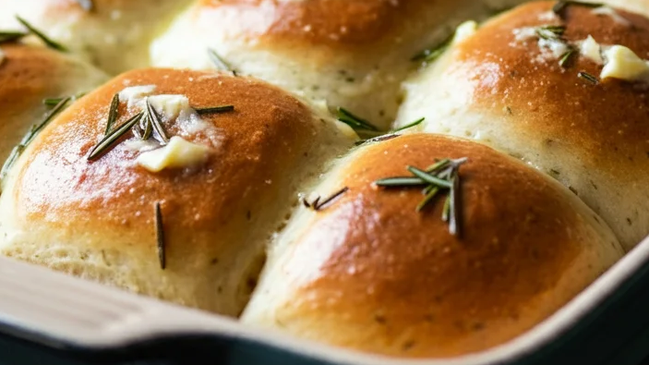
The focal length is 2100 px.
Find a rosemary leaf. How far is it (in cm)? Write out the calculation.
Location: (160, 235)
Edges: (157, 200), (162, 269)
Span in pixels = √((162 − 157)² + (269 − 200)²) = 69 px
Real span ≈ 1.4 cm
Depth = focal length × real span / span in pixels = 2100 × 1.4 / 69 = 42.6 cm
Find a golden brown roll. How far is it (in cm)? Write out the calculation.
Location: (430, 253)
Edges: (263, 273), (609, 230)
Span in pixels = √((609 − 263)² + (273 − 230)²) = 349 px
Real span ≈ 7.0 cm
Depth = focal length × real span / span in pixels = 2100 × 7.0 / 349 = 42.1 cm
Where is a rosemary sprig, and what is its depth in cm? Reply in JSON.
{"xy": [35, 129], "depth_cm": 48.3}
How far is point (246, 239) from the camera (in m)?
0.44
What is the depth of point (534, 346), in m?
0.39
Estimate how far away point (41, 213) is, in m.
0.45
